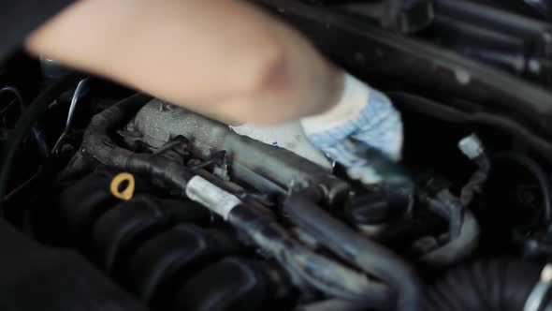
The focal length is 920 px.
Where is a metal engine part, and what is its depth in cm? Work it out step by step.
Pixel: (238, 150)
Endpoints: (137, 114), (344, 193)
Span in the image = √((344 - 137)² + (193 - 114)²) = 222 px
Real span ≈ 34.0 cm
Distance = focal length × real span / span in the image = 920 × 34.0 / 222 = 140.9 cm
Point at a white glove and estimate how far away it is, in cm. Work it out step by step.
Pixel: (357, 129)
Endpoints: (302, 119), (402, 138)
Span in the image = √((402 - 302)² + (138 - 119)²) = 102 px
Real span ≈ 14.0 cm
Distance = focal length × real span / span in the image = 920 × 14.0 / 102 = 126.3 cm
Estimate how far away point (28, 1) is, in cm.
103.4
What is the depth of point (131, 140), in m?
1.55
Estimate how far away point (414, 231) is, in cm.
125.7
